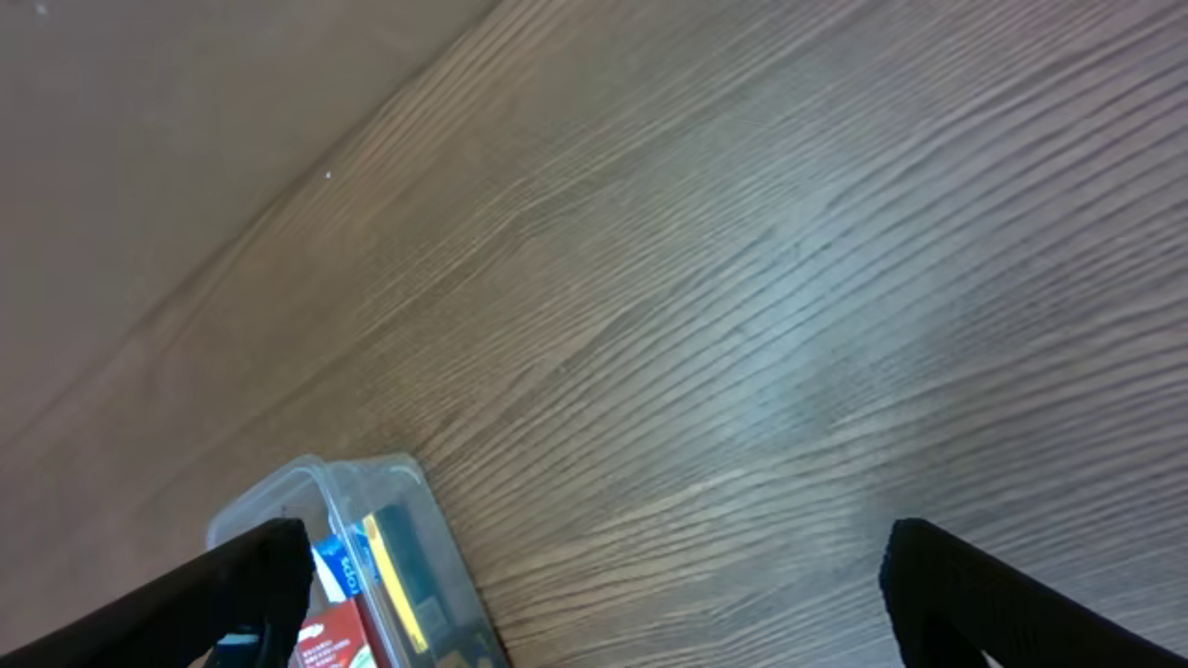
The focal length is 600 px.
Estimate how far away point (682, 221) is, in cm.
38.5
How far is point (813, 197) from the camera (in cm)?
35.2
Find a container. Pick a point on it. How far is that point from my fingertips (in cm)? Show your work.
Where the fingertips would meet: at (587, 552), depth ≈ 9.5 cm
Container: at (357, 500), depth ≈ 40.8 cm
Ahead = object depth − fingertip depth = 40.8 − 9.5 = 31.3 cm
Right of the fingertips ≈ -15.7 cm
Down from the fingertips ≈ 8.0 cm
Total distance = √(ahead² + right² + down²) = √(31.3² + (-15.7)² + 8.0²) = 35.9 cm
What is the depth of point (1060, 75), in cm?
30.2
